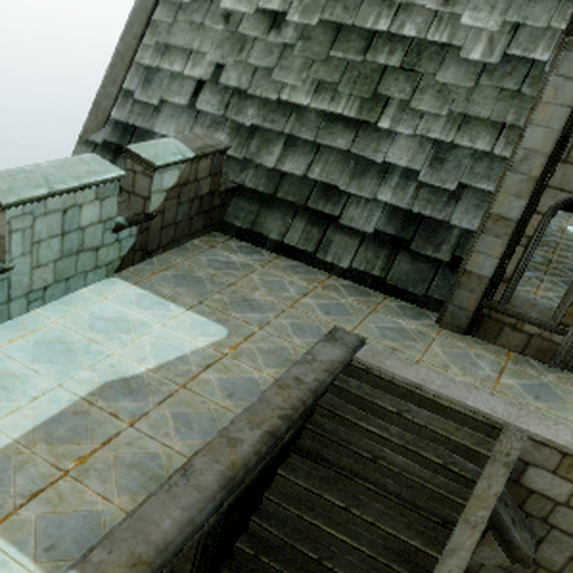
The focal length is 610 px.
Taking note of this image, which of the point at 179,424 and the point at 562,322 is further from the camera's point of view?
the point at 562,322

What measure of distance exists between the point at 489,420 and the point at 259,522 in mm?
3317

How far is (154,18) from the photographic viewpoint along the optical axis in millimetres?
14102

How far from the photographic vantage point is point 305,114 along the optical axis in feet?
41.7

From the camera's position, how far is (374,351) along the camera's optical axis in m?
9.39

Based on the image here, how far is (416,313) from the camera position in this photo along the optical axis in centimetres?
1106

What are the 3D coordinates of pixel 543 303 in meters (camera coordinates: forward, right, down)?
(10.60, 3.84, 0.39)

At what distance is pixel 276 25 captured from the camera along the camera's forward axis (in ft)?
43.7

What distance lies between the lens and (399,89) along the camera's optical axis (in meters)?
12.4

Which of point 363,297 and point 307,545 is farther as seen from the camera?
point 363,297

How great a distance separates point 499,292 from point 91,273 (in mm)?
6284

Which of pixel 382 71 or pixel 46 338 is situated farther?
pixel 382 71

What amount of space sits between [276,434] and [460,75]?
8.00m

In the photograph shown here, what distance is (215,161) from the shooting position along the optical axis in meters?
11.6

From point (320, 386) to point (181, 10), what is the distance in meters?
9.65

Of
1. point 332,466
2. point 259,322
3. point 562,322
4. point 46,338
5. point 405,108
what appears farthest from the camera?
point 405,108

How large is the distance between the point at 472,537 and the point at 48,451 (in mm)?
5198

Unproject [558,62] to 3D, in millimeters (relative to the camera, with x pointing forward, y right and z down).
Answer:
(9264, 3307, -2728)

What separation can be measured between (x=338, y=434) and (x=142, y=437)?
3261 millimetres

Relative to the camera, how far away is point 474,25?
12.4 metres

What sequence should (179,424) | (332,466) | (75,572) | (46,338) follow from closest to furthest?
(75,572) → (179,424) → (46,338) → (332,466)

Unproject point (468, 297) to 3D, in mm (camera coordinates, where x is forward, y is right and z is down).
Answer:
(10442, 2719, 283)

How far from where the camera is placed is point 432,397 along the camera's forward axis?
28.9ft
